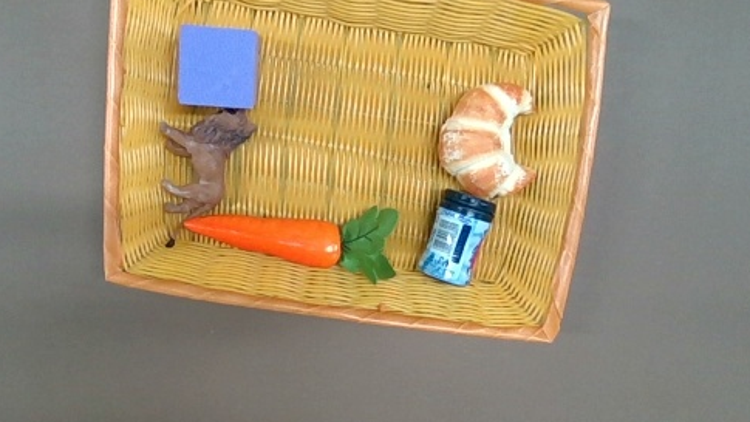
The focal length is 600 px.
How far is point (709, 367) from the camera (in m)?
0.582
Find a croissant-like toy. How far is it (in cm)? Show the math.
Position in the image: (473, 149)
Opposite edges: (484, 86), (489, 198)
Size in pixels = √((489 - 484)² + (198 - 86)²) = 112 px
Real size ≈ 9.6 cm
Depth = focal length × real size / size in pixels = 600 × 9.6 / 112 = 51.4 cm
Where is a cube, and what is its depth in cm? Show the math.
Position in the image: (220, 57)
Opposite edges: (178, 64), (258, 70)
Size in pixels = √((258 - 178)² + (70 - 64)²) = 80 px
Real size ≈ 6.2 cm
Depth = focal length × real size / size in pixels = 600 × 6.2 / 80 = 46.5 cm
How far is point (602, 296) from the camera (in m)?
0.570
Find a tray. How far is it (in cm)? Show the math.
Position in the image: (375, 48)
Opposite edges: (107, 106), (590, 171)
Size in pixels = √((590 - 107)² + (171 - 106)²) = 487 px
Real size ≈ 39.3 cm
Depth = focal length × real size / size in pixels = 600 × 39.3 / 487 = 48.4 cm
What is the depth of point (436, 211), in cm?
55.2
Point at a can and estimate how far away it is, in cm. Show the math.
Position in the image: (463, 220)
Opposite edges: (442, 281), (472, 196)
Size in pixels = √((472 - 442)² + (281 - 196)²) = 90 px
Real size ≈ 7.7 cm
Depth = focal length × real size / size in pixels = 600 × 7.7 / 90 = 51.3 cm
